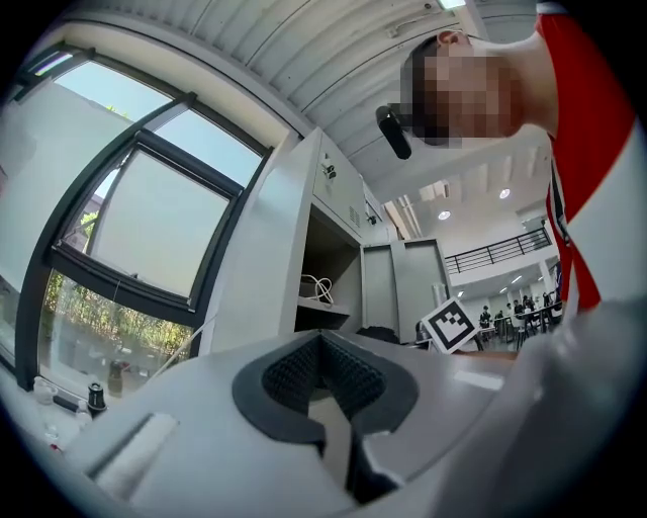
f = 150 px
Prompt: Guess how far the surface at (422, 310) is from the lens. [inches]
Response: around 14.3 in

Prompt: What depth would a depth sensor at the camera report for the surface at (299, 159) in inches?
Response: around 18.9 in

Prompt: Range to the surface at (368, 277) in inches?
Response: around 18.4 in

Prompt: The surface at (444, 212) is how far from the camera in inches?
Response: around 214.0 in

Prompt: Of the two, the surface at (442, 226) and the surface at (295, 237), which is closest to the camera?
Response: the surface at (295, 237)

